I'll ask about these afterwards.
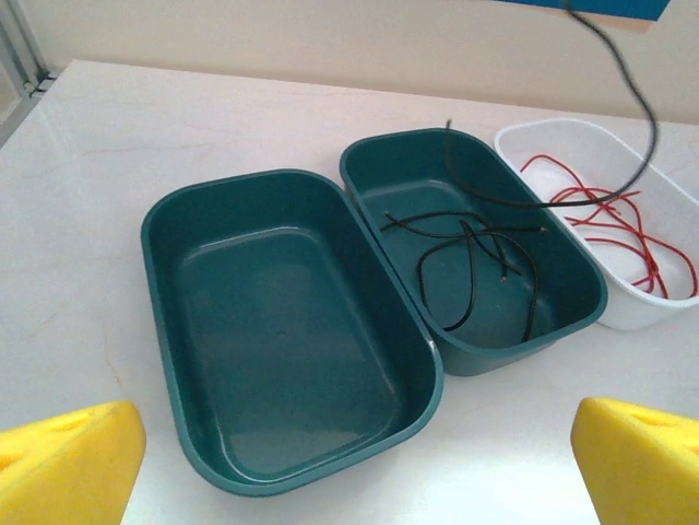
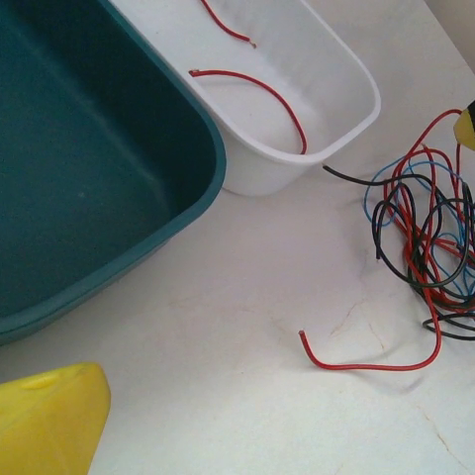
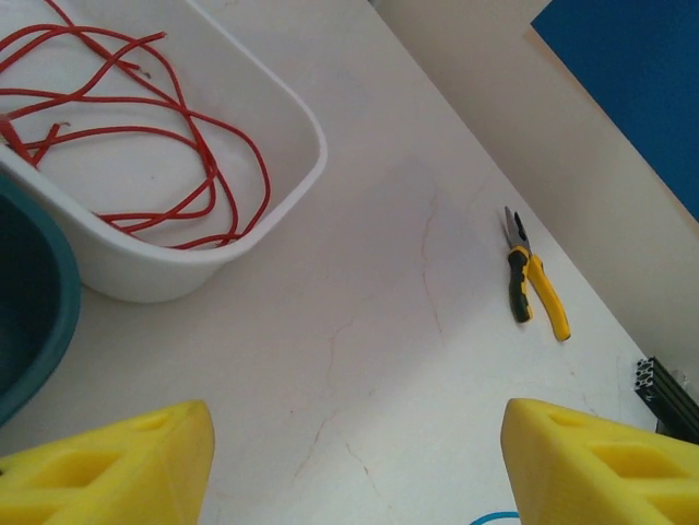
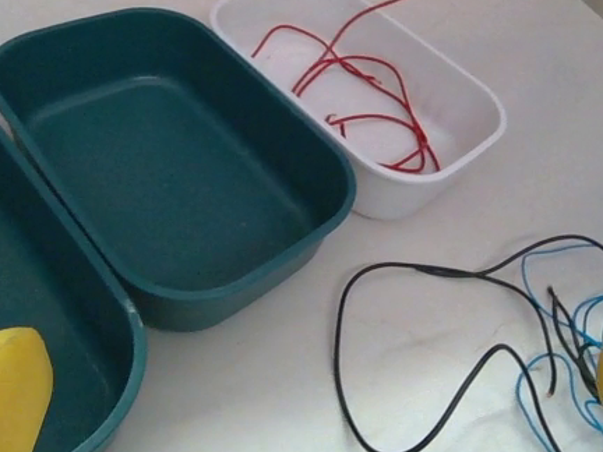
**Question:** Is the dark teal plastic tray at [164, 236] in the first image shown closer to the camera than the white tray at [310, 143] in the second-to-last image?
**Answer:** no

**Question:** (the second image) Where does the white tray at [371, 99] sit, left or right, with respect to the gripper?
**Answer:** right

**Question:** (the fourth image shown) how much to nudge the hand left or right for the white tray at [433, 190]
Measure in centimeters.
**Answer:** right by 8

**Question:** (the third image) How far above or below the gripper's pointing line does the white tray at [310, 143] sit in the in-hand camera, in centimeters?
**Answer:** up by 2

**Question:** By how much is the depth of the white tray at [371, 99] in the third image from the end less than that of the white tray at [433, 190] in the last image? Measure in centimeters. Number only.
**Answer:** 9

